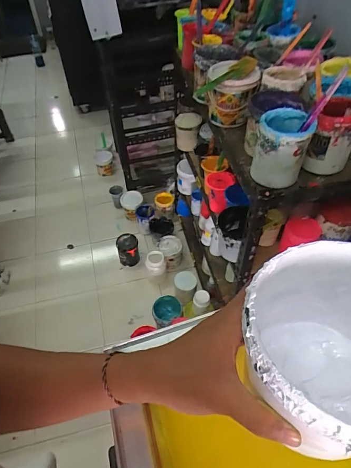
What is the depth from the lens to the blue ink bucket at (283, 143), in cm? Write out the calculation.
Edges: (293, 108), (264, 186)
Real size across the view ≈ 17.3 cm
Size in the image = sqrt((293 - 264)^2 + (186 - 108)^2) = 83 px
Focal length ≈ 330 px
Distance from the camera = focal length * real size / size in the image = 330 * 17.3 / 83 = 68.8 cm
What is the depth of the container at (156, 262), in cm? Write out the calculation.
Edges: (155, 250), (155, 276)
Real size across the view ≈ 12.5 cm
Size in the image = 276 - 250 = 26 px
Distance from the camera = focal length * real size / size in the image = 330 * 12.5 / 26 = 158.7 cm
